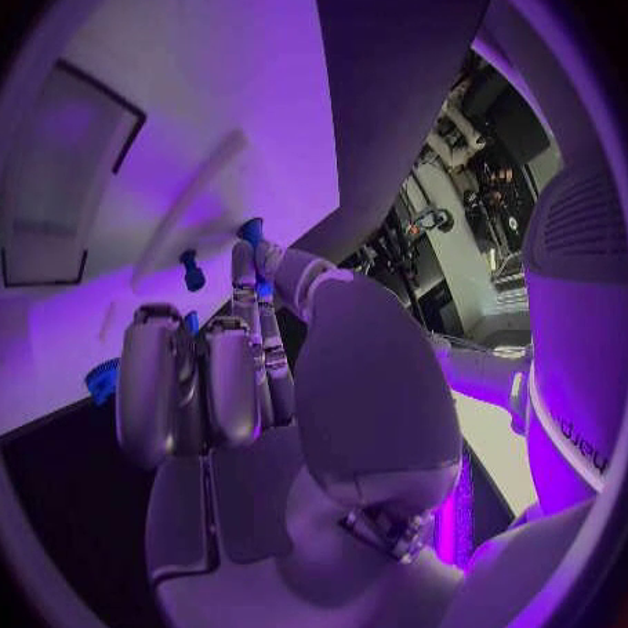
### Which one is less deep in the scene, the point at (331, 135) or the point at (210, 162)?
point at (210, 162)

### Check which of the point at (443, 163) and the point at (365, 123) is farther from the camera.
point at (443, 163)

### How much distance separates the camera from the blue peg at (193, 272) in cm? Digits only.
11

